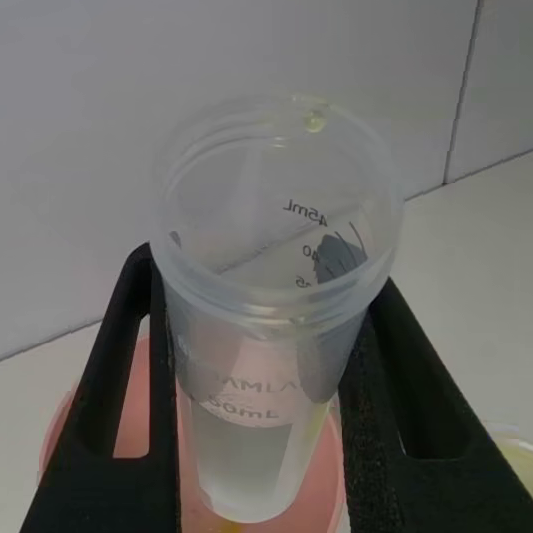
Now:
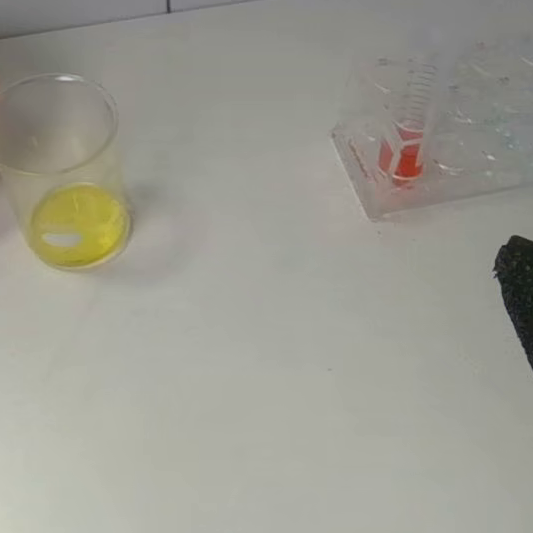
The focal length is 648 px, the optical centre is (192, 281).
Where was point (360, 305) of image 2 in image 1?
out of view
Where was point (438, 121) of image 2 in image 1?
out of view
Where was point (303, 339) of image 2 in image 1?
out of view
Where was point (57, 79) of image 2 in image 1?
hidden
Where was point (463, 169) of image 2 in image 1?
out of view
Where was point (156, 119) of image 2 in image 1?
[488, 357]
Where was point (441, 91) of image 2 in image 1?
out of view
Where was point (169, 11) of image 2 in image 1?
[438, 181]
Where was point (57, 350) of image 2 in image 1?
out of view
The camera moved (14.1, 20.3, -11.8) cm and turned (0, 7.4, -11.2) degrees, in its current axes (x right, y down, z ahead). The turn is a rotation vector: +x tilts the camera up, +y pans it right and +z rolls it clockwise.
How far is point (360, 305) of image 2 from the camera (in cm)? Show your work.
In image 1: out of view, so can't triangulate
Depth by eye ≈ 43.4 cm
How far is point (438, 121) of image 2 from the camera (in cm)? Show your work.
In image 1: out of view, so can't triangulate
Depth by eye ≈ 51.3 cm
